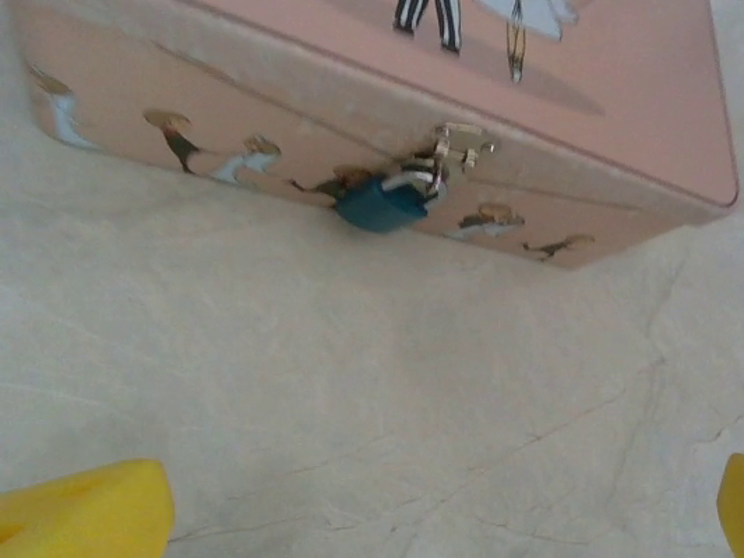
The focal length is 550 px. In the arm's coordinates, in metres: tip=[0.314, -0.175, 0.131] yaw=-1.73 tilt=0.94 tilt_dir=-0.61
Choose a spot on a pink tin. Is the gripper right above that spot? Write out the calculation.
Pink tin: at (277, 67)
Spot straight below the gripper: (273, 484)
Gap right in the picture ≈ -0.028 m
Gap up in the picture ≈ 0.100 m
Picture right, in the arm's axes = (cos(yaw), sin(yaw)) = (cos(-1.73), sin(-1.73)) = (-0.159, -0.987)
Picture up, in the arm's axes = (-sin(yaw), cos(yaw)) = (0.987, -0.159)
Move = gap right × picture right + gap up × picture up = -0.028 × (-0.159, -0.987) + 0.100 × (0.987, -0.159) = (0.103, 0.012) m
Goal = tip + move = (0.314, -0.175) + (0.103, 0.012) = (0.417, -0.163) m
Length of the move = √(0.103² + 0.012²) = 0.104 m
Lined up (within 0.02 m)? 0.104 ≥ 0.02, so no
